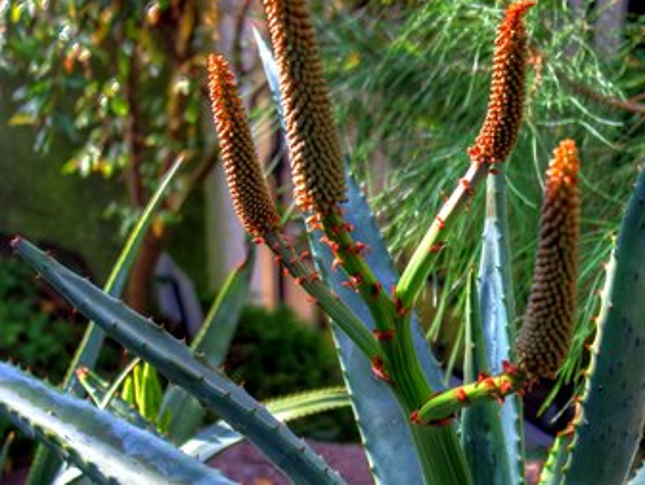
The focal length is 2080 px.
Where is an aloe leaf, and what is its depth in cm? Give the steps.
Pixel: (209, 347)
Edges: (171, 438), (253, 246)
Apparent size = sqrt((253 - 171)^2 + (438 - 246)^2) = 209 px
Physical size ≈ 24.2 cm
Depth = focal length * physical size / apparent size = 2080 * 24.2 / 209 = 240.8 cm
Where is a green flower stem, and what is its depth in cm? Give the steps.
Pixel: (437, 234)
Edges: (399, 305), (481, 161)
Apparent size = sqrt((481 - 399)^2 + (305 - 161)^2) = 166 px
Physical size ≈ 13.2 cm
Depth = focal length * physical size / apparent size = 2080 * 13.2 / 166 = 165.4 cm
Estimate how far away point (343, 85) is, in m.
2.637
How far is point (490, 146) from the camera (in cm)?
162.8
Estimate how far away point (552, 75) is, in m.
2.330
